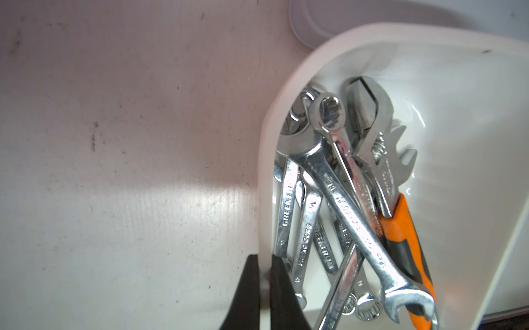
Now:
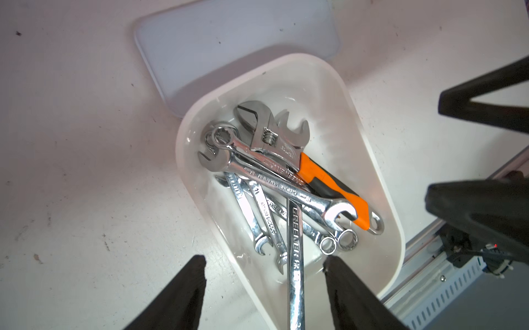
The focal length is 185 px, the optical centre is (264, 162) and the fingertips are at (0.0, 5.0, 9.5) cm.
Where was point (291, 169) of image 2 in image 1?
[376, 208]
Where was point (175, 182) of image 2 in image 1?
[233, 113]
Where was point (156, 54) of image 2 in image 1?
out of view
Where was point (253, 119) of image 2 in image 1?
[372, 111]
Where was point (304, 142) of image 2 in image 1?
[402, 178]
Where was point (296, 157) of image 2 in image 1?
[392, 198]
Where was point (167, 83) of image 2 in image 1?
out of view
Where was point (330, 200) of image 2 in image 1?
[409, 281]
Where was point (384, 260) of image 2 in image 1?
out of view
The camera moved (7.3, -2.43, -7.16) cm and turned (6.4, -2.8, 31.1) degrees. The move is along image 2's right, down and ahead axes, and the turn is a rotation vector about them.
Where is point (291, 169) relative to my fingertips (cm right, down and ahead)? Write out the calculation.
Match in image 1: (376, 208)
Lens distortion: small
Without the rotation = (376, 208) rotated by (-6.4, 2.8, -31.1) degrees = (404, 160)
Disparity in x = 404 - 291 = 113 px
Pixels from centre = 404 - 264 = 140 px
Depth = (focal length · move right - pixels from centre · move ahead) / disparity = (185 · 7.3 - 140 · (-7.16)) / 113 = (1350.5 - (-1002.4)) / 113 = 2352.9 / 113 = 20.8 cm
Right of the camera = (x - centre x) · depth / focal length = (291 - 264) · 20.8 / 185 = 3.0 cm
Down from the camera = (y - centre y) · depth / focal length = (169 - 162) · 20.8 / 185 = 0.8 cm
Offset = (right, down, depth) - fingertips = (3.0, 0.8, 20.8) - (0.0, 5.0, 9.5) = (3.0, -4.2, 11.3) cm
Between the fingers? no
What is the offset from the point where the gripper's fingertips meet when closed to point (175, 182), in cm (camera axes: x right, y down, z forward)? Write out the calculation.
Match in image 1: (233, 113)
Lens distortion: small
Without the rotation = (233, 113) rotated by (-6.4, 2.8, -31.1) degrees = (227, 154)
Disparity in x = 227 - 175 = 52 px
Pixels from centre = 227 - 264 = -37 px
Depth = (focal length · move right - pixels from centre · move ahead) / disparity = (185 · 7.3 - (-37) · (-7.16)) / 52 = (1350.5 - 264.92) / 52 = 1085.58 / 52 = 20.9 cm
Right of the camera ≈ -10.1 cm
Down from the camera ≈ 2.1 cm
Offset = (right, down, depth) - fingertips = (-10.1, 2.1, 20.9) - (0.0, 5.0, 9.5) = (-10.1, -2.9, 11.4) cm
Between the fingers? no
